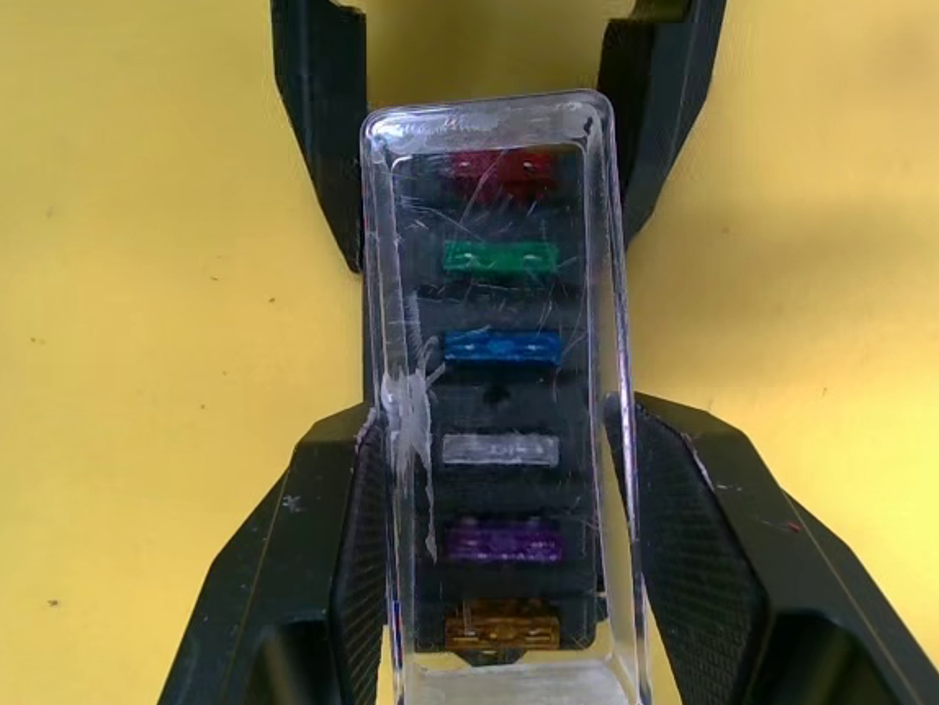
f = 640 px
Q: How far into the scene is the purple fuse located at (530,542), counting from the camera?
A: 9.8 cm
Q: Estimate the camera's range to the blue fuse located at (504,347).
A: 9.6 cm
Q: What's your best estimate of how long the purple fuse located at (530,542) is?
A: 1.8 cm
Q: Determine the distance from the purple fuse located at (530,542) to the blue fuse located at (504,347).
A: 3.0 cm
